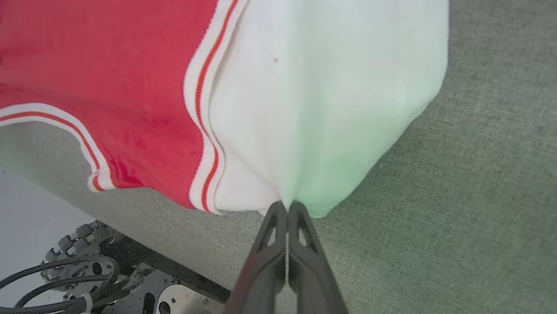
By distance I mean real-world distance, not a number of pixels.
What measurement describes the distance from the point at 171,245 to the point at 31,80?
0.149 m

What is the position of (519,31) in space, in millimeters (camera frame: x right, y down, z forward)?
(91, -47, 100)

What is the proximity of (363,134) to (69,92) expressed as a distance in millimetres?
180

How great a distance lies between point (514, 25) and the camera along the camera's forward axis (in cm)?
10.1

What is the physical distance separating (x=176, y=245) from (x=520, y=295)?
0.190m

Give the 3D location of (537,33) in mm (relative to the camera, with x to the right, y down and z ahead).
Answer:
(97, -46, 98)

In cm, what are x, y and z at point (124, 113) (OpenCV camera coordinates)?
(-9.1, -2.5, 16.4)

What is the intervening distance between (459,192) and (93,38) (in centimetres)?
20.9

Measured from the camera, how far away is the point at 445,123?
113mm

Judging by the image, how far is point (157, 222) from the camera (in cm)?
19.4

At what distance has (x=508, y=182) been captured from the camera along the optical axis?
0.354 feet

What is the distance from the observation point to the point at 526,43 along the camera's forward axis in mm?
100

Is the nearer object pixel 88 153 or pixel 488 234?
pixel 488 234

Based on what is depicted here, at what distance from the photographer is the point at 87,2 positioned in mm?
162

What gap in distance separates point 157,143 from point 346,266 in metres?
0.123

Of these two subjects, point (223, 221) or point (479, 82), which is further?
point (223, 221)

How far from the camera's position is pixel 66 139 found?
0.705ft

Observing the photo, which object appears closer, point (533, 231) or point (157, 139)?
point (533, 231)

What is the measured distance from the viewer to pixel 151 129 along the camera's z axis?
0.528ft

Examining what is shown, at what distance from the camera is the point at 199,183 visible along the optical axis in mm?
144

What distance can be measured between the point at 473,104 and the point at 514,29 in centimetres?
3.1
